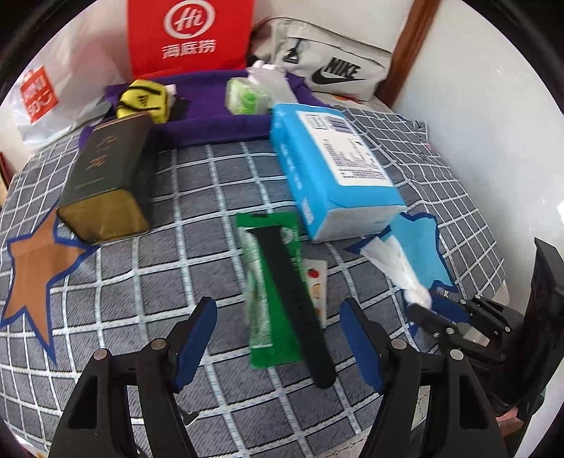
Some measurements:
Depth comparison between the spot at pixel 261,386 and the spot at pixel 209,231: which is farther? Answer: spot at pixel 209,231
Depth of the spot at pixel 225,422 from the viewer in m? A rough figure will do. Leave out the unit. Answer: 0.11
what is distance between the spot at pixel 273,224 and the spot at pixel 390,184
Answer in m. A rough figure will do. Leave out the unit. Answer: 0.12
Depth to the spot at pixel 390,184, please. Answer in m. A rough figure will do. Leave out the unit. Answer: 0.18
